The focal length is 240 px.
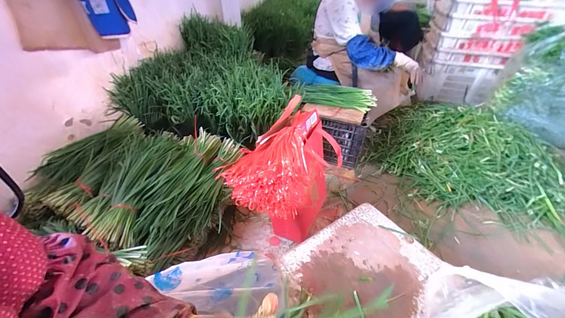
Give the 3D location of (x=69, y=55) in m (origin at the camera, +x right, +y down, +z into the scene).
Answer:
(-0.812, -0.396, 0.931)

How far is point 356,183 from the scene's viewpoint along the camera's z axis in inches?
45.98

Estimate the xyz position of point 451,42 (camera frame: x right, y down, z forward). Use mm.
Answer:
(965, -662, 1390)

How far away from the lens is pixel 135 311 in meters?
0.27

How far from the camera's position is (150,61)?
1229mm

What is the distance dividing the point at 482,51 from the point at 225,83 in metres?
1.43

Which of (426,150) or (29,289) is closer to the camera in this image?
(29,289)

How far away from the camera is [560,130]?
47.23 inches

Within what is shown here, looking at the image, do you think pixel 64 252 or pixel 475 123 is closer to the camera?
pixel 64 252

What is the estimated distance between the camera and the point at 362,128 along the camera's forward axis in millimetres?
1109

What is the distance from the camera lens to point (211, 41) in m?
1.27

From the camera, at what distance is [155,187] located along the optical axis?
2.726ft

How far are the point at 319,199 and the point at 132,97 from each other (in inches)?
37.27

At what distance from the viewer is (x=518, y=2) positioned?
1.22m

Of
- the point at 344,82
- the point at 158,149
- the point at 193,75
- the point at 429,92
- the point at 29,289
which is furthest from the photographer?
the point at 429,92

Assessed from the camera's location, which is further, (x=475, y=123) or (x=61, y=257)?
(x=475, y=123)

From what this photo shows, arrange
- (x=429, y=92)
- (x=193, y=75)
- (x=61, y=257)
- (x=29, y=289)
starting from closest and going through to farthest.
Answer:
1. (x=29, y=289)
2. (x=61, y=257)
3. (x=193, y=75)
4. (x=429, y=92)

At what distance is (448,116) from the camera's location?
4.275 feet

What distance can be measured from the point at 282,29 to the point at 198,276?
193.0 cm

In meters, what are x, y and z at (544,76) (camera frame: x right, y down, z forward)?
(1.200, -0.378, 1.118)

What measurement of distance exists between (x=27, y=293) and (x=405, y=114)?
171.4 cm

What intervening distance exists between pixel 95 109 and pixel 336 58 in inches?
46.59

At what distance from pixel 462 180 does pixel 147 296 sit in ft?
4.07
